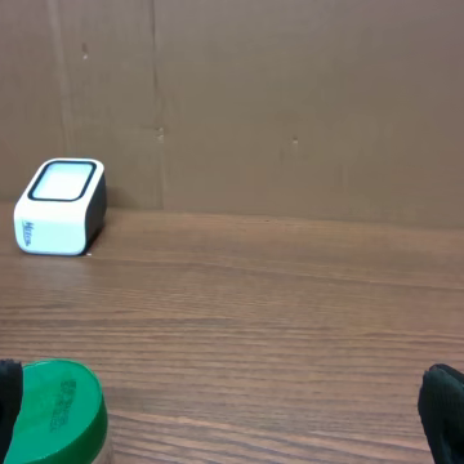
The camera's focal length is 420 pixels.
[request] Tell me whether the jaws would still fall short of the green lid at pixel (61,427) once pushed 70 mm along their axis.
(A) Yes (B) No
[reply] B
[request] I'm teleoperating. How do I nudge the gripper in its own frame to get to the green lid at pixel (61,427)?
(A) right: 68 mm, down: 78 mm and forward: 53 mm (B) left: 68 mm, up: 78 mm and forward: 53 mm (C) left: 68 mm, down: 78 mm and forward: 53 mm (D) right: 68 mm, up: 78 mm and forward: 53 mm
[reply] C
